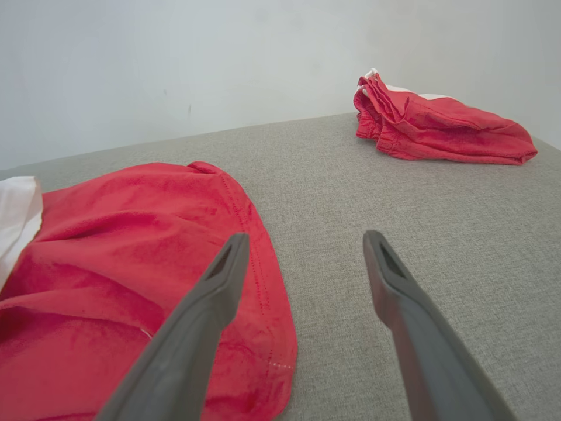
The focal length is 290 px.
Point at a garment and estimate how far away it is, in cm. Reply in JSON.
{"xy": [423, 126], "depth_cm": 27.9}
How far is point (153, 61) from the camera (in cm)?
50.0
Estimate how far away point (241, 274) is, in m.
0.093
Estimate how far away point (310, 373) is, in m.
0.150
